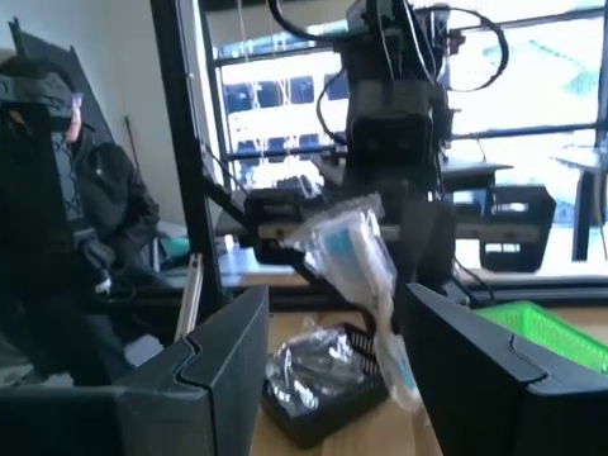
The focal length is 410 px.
Input: Work out how far the table located at x=364, y=433 is from the camera's viewpoint. Roughly is fine.
Output: 0.4 meters
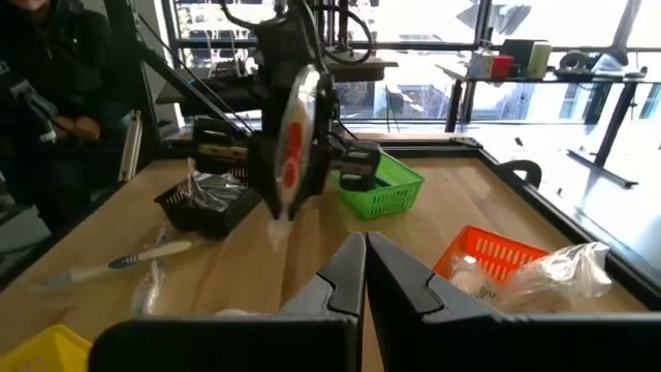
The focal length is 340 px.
Input: Work out how far the toothbrush located at x=292, y=140 is from the camera's viewpoint. Roughly is fine.
Output: 0.2 meters
